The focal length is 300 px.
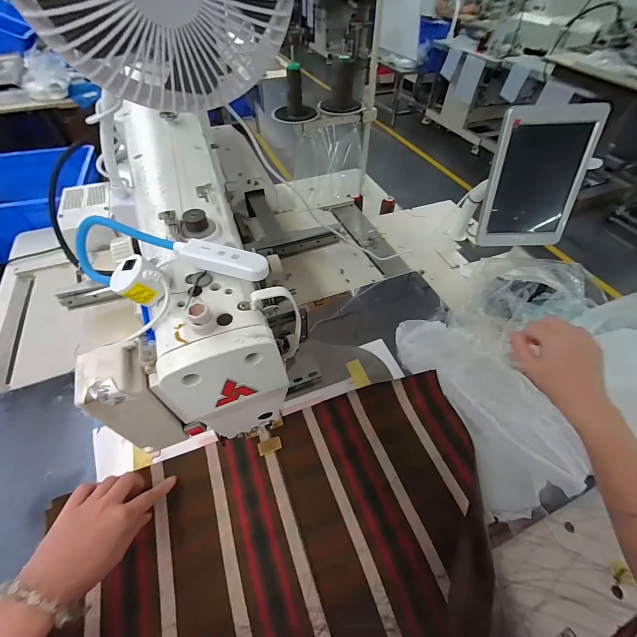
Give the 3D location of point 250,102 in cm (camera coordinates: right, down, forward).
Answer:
(-51.8, -164.5, 230.0)

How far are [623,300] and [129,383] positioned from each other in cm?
65.5

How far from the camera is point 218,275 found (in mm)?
279

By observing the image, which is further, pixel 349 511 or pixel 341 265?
pixel 341 265

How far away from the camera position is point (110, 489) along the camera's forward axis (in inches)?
13.44

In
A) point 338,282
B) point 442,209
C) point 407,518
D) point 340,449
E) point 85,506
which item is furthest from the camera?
point 442,209

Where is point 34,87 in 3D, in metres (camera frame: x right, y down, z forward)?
(-1.130, -0.919, 1.201)

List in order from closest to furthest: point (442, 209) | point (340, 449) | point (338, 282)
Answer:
1. point (340, 449)
2. point (338, 282)
3. point (442, 209)

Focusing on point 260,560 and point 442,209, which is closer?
point 260,560

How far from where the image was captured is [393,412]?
44.6 centimetres

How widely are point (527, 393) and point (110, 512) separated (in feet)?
1.805

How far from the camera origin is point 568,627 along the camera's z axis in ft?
1.136

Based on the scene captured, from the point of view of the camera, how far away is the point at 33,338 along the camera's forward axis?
56.8cm

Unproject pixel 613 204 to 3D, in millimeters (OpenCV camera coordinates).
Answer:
(1990, -766, 2034)

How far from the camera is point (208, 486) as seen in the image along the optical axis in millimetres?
401

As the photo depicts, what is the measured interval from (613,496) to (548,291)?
34.3 cm

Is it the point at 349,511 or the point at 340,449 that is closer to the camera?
the point at 349,511

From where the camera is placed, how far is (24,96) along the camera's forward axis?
4.125 ft

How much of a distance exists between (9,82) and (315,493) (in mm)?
1877

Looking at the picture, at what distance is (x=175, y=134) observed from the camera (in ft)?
1.545

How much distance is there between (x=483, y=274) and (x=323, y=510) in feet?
1.653

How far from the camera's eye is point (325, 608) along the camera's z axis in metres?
0.327

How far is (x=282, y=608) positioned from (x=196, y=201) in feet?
1.523
